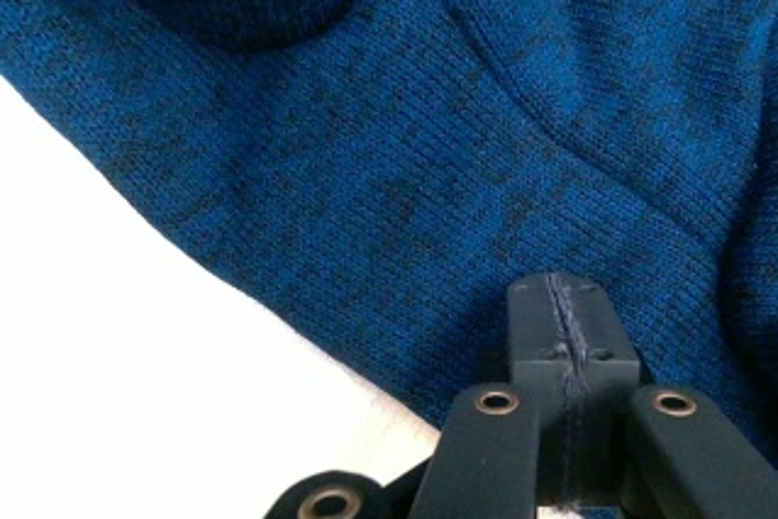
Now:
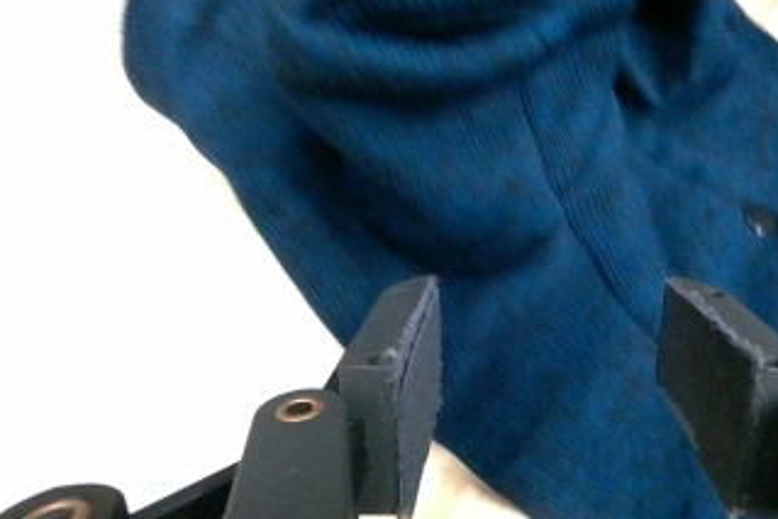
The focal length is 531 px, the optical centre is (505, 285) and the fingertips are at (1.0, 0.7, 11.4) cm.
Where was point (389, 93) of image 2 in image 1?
out of view
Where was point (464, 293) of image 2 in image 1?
[266, 74]
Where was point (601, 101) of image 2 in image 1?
out of view
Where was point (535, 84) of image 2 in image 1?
out of view
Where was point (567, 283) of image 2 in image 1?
[411, 46]
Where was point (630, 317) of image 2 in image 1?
[515, 105]
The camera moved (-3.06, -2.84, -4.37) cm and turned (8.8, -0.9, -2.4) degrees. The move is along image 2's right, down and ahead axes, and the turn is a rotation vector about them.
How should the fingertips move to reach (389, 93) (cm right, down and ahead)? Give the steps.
Same point in image 1: out of view, so can't triangulate
Estimated depth: about 12.6 cm
Right of the camera = (x - centre x) * depth / focal length = (389 - 505) * 12.6 / 531 = -2.8 cm
Down from the camera = (y - centre y) * depth / focal length = (93 - 285) * 12.6 / 531 = -4.6 cm
From the fingertips = (right, down, depth) - fingertips = (-2.8, -4.6, 12.6) - (1.0, 0.7, 11.4) = (-3.8, -5.3, 1.2) cm
Between the fingers? no
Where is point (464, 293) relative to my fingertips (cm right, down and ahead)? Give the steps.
Same point in image 1: (266, 74)
Lens distortion: small
Without the rotation = (266, 74) rotated by (-8.8, 0.9, 2.4) degrees = (294, 156)
Disparity in x = 294 - 464 = -170 px
Pixels from centre = 294 - 505 = -211 px
Depth = (focal length * move right - pixels from centre * move ahead) / disparity = (531 * (-3.06) - (-211) * (-4.37)) / (-170) = (-1624.86 - 922.07) / (-170) = -2546.93 / (-170) = 15.0 cm
Right of the camera = (x - centre x) * depth / focal length = (464 - 505) * 15.0 / 531 = -1.2 cm
Down from the camera = (y - centre y) * depth / focal length = (293 - 285) * 15.0 / 531 = 0.2 cm
From the fingertips = (right, down, depth) - fingertips = (-1.2, 0.2, 15.0) - (1.0, 0.7, 11.4) = (-2.2, -0.5, 3.6) cm
Between the fingers? no
